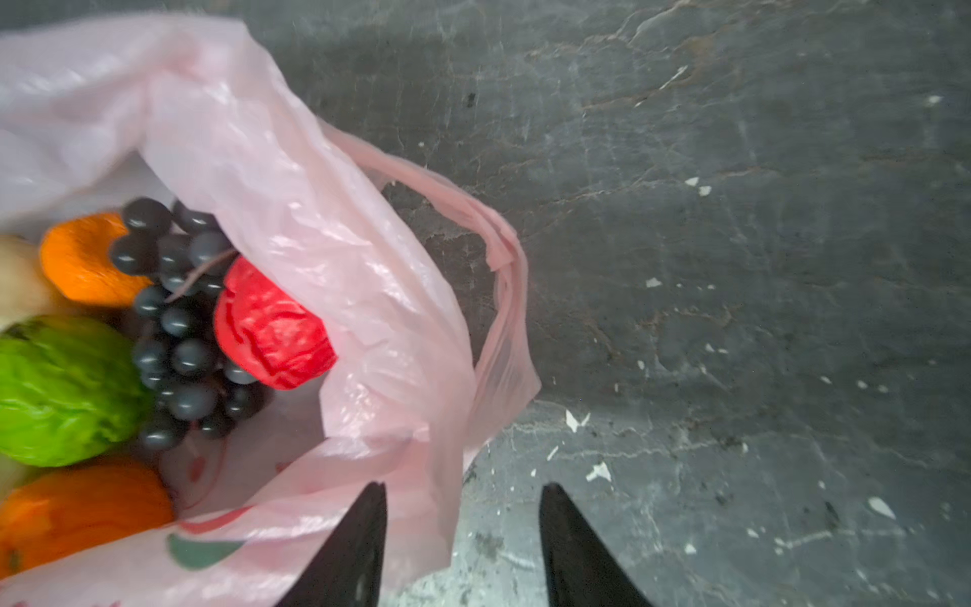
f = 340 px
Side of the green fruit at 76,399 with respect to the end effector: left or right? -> left
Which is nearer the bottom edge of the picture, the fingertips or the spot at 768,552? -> the spot at 768,552
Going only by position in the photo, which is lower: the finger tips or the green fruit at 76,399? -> the finger tips
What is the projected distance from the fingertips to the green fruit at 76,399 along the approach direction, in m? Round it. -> 0.07 meters
